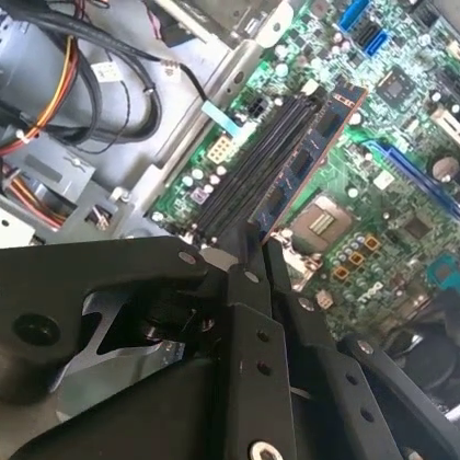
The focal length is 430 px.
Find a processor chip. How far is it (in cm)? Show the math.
Pixel: (395, 88)
Edge pixels: (384, 77), (406, 98)
Size in pixels = sqrt((406 - 384)**2 + (98 - 77)**2) = 30 px
True size ~ 2.3 cm
Depth = focal length * true size / size in pixels = 430 * 2.3 / 30 = 33.0 cm
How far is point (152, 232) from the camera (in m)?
0.382
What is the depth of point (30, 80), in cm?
32.2
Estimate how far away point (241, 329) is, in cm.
9.0
